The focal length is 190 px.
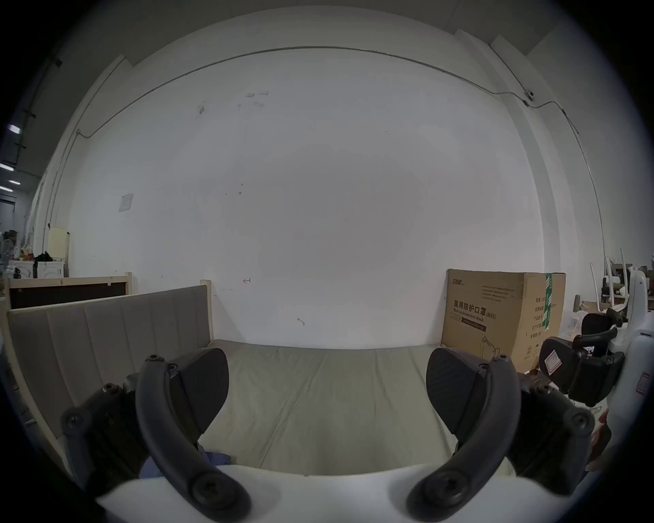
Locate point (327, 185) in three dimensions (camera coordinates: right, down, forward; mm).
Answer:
(1, -464, 1101)

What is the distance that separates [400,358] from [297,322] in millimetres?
616

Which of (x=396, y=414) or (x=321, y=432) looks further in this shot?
(x=396, y=414)

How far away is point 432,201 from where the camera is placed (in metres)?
1.106

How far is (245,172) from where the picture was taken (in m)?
1.094

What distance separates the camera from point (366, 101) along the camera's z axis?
110.6 centimetres

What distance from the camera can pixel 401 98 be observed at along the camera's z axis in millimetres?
1103

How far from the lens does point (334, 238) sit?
1.099m

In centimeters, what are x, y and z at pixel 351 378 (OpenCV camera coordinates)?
(10.5, 50.5, 74.8)

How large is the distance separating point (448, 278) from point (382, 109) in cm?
130.0

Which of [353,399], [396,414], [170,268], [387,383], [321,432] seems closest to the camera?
[321,432]

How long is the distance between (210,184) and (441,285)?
1.668 m

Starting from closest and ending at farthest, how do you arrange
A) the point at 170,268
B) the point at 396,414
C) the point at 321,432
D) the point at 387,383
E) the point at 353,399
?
the point at 321,432 < the point at 396,414 < the point at 353,399 < the point at 387,383 < the point at 170,268

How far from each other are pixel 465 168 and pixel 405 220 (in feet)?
2.328

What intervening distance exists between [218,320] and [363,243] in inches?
40.01

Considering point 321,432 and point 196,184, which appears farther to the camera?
point 196,184

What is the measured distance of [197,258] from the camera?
1.080 m

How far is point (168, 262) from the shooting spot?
1073 mm

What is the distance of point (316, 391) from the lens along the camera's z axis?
0.641 metres

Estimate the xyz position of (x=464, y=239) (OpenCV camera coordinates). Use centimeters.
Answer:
(93.7, -15.8, 110.8)

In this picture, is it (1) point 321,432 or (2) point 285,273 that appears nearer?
(1) point 321,432

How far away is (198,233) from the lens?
1.082 metres

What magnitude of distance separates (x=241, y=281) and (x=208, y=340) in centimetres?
43.6
